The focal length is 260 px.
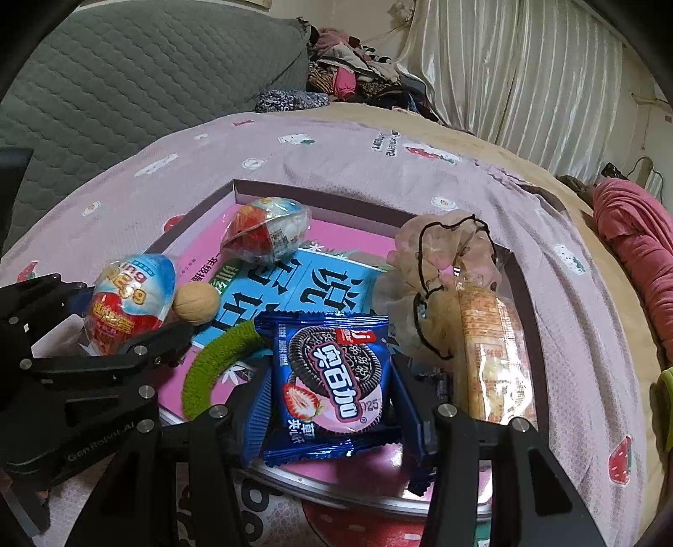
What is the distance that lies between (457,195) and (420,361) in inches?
11.27

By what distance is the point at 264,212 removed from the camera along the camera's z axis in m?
0.176

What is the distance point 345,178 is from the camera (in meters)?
0.315

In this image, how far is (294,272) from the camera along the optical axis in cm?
20.4

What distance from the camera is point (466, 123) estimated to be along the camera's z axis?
171.1 centimetres

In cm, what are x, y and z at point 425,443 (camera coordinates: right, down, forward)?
(2.7, 4.4, 6.3)

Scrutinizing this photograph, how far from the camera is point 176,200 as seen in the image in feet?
0.879

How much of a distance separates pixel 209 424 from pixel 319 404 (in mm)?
44

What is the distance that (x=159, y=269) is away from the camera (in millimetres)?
129

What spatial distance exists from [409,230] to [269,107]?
1.027 meters

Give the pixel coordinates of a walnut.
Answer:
(197, 304)

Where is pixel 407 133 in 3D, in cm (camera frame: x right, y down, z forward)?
(23.4, -51.1, 68.2)

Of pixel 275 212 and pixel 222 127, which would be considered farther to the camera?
pixel 222 127

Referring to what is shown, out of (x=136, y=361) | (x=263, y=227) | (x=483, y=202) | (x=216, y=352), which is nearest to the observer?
(x=136, y=361)

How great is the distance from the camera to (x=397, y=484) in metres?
0.108

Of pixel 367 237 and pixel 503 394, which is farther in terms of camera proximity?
pixel 367 237

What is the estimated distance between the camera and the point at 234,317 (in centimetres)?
17.2
